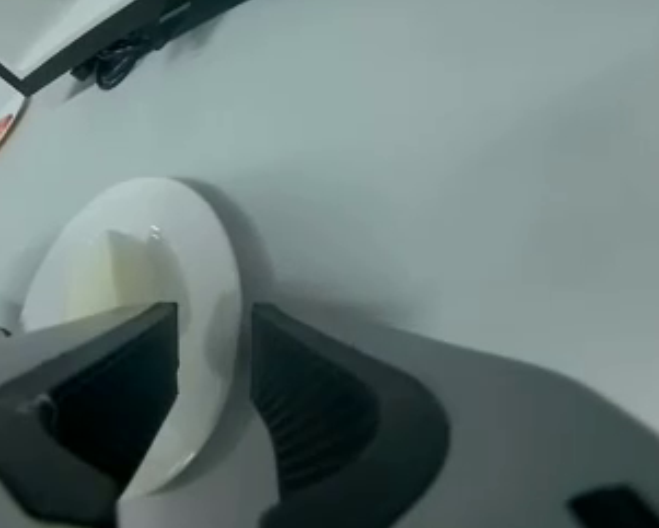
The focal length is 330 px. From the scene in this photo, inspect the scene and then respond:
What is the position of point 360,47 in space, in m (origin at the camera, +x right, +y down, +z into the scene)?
(0.023, -0.108, 0.153)

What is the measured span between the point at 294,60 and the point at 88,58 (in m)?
0.20

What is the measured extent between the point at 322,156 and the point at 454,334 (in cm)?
8.8

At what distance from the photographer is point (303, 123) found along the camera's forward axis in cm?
15.5

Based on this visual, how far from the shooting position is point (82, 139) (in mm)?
221

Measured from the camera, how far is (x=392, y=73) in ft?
0.47

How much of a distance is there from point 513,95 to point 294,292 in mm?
118

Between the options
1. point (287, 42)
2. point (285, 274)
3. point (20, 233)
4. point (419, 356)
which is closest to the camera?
point (419, 356)

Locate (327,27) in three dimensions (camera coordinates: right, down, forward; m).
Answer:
(0.007, -0.132, 0.163)

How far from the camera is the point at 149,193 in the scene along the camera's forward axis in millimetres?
155

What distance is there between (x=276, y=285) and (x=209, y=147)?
0.298ft

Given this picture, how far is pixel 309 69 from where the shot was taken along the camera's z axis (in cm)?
16.1

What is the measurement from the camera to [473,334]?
11.7 centimetres

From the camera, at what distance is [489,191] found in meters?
0.12

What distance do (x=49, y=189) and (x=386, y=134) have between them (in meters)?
0.28

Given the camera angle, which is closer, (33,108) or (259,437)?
(259,437)

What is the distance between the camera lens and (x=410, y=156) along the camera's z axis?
0.443 ft

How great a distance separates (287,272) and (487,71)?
120 millimetres

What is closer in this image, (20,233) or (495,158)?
(495,158)

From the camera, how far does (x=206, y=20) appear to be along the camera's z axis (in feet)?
0.67

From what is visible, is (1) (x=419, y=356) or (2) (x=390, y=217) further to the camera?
(2) (x=390, y=217)

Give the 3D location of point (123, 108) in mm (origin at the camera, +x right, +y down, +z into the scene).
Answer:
(-163, -120, 211)

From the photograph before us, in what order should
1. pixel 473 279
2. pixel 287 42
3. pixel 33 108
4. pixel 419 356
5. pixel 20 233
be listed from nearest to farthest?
1. pixel 419 356
2. pixel 473 279
3. pixel 287 42
4. pixel 20 233
5. pixel 33 108
